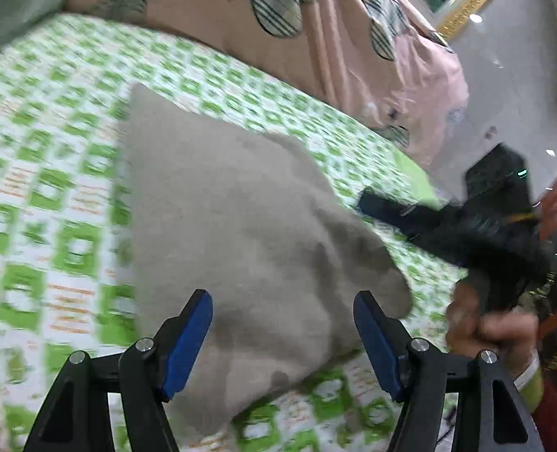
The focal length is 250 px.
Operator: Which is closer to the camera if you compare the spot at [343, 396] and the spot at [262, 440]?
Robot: the spot at [262, 440]
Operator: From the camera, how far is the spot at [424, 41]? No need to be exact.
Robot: about 513 mm
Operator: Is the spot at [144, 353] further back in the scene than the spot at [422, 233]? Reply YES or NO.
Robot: NO
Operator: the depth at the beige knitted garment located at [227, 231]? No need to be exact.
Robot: about 182 mm
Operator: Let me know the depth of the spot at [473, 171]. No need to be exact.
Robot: about 203 mm
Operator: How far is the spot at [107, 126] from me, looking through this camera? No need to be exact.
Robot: about 207 mm
